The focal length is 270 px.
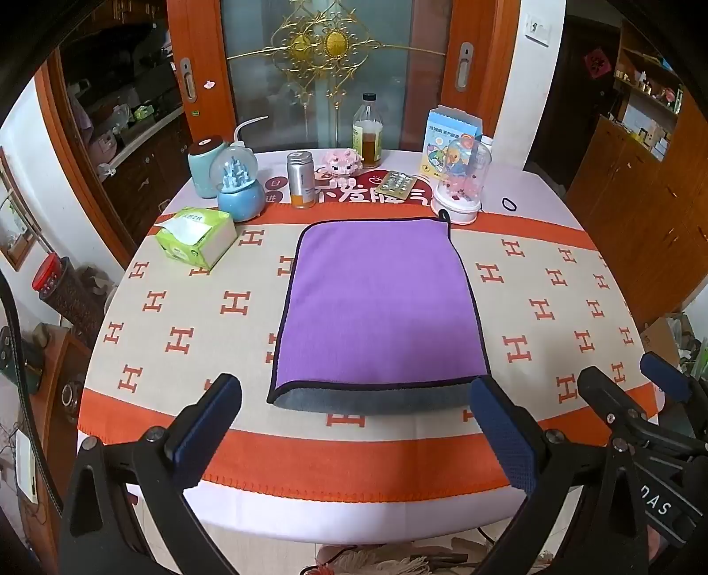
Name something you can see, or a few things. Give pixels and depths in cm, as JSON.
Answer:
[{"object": "worktop", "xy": [398, 460], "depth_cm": 27.9}]

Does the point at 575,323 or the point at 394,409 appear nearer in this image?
the point at 394,409

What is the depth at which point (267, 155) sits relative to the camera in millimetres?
703

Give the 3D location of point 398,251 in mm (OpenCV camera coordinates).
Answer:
(79, -82, 458)

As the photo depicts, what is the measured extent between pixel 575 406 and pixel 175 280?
0.722m

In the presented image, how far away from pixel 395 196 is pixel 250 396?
1.588ft

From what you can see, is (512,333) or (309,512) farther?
(512,333)

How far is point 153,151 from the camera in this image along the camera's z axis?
1.159 meters

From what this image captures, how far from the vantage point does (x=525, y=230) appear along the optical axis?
1.730 feet

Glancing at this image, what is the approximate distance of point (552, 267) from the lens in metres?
0.464

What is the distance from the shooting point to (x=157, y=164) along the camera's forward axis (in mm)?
1224

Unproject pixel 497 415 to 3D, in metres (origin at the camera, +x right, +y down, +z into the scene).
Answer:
(0.055, 0.044, 0.086)

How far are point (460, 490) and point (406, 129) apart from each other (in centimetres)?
90.3

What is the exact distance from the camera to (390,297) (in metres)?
0.405

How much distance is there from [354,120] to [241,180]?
12.14 inches

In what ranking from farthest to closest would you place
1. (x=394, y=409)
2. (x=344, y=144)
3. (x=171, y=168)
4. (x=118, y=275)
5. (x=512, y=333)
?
1. (x=171, y=168)
2. (x=118, y=275)
3. (x=344, y=144)
4. (x=512, y=333)
5. (x=394, y=409)

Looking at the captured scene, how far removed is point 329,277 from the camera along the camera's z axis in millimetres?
422

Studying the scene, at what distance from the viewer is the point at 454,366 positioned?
1.130ft
